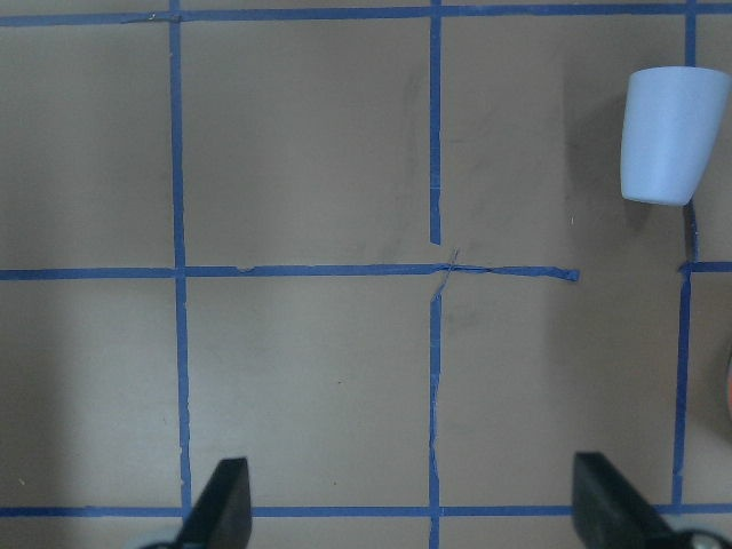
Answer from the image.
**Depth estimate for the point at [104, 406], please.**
The depth is 51.6 cm.

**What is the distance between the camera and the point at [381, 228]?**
Close to 50.3 cm.

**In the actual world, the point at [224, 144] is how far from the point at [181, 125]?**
Estimated: 4.5 cm.

